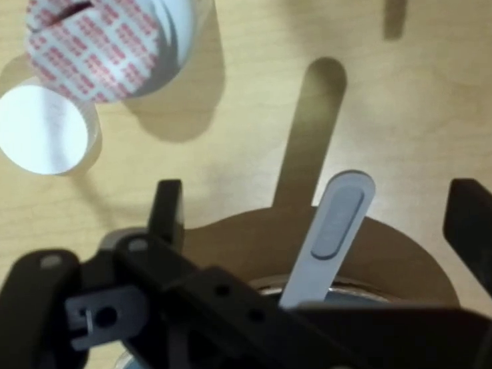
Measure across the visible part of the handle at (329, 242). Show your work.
Physical span ≈ 1.9 cm
Edges: (308, 232), (348, 251)
Span in the image = √((348 − 308)² + (251 − 232)²) = 44 px
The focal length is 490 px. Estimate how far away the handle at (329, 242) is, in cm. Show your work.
Depth = focal length × physical span / span in the image = 490 × 1.9 / 44 = 21.2 cm
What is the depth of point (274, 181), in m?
0.243
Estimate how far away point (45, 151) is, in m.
0.225
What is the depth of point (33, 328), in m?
0.087
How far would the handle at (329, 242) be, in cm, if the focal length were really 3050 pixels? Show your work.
Depth = focal length × physical span / span in the image = 3050 × 1.9 / 44 = 131.7 cm
